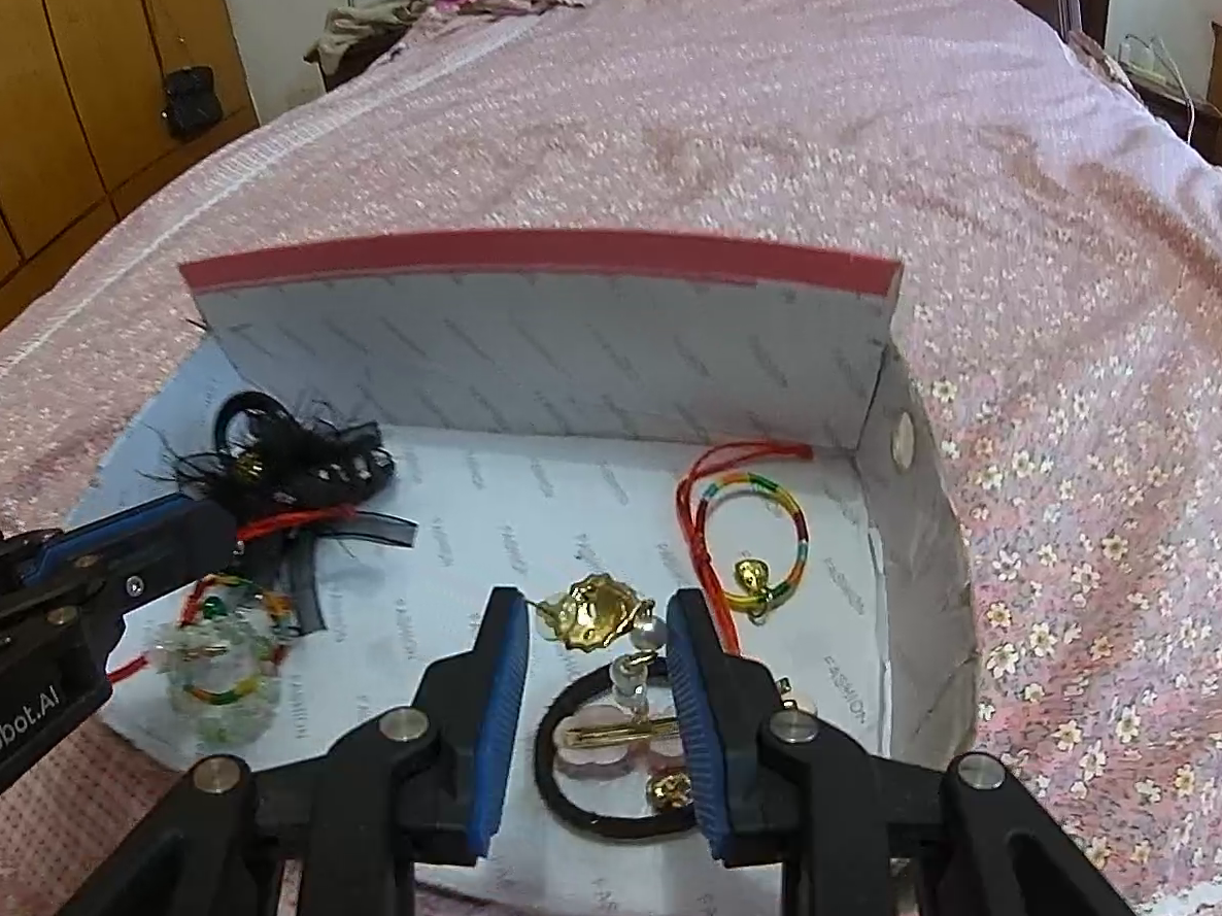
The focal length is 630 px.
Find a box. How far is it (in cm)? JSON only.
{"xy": [551, 352], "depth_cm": 21.6}
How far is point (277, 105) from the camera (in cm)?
195.5
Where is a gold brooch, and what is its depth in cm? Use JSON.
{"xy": [592, 610], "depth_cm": 12.4}
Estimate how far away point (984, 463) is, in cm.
20.0
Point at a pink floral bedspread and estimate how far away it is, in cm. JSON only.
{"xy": [799, 126], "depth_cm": 47.1}
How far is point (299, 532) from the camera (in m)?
0.210
